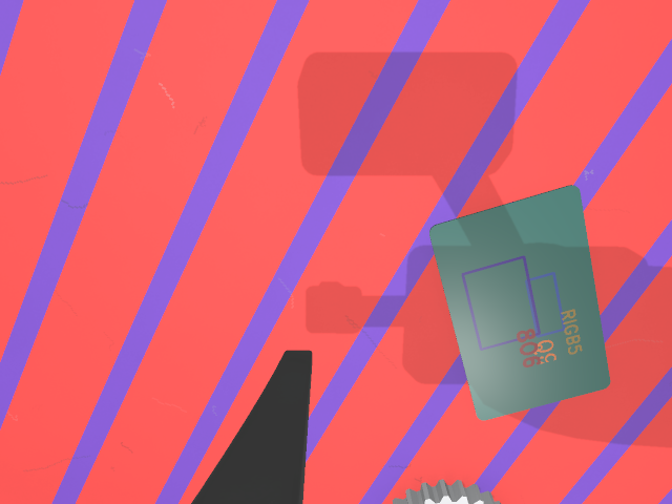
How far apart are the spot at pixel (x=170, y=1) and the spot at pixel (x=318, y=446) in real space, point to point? 17.3 cm
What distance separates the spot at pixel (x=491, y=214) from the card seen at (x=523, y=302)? 3.7 cm
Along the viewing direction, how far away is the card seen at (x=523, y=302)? 20.3 cm
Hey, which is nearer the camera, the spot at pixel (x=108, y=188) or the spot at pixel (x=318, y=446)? The spot at pixel (x=108, y=188)
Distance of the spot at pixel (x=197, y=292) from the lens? 20.0 cm
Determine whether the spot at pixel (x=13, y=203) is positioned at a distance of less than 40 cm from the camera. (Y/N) Y
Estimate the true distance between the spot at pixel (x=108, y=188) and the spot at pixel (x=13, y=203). 3.4 cm
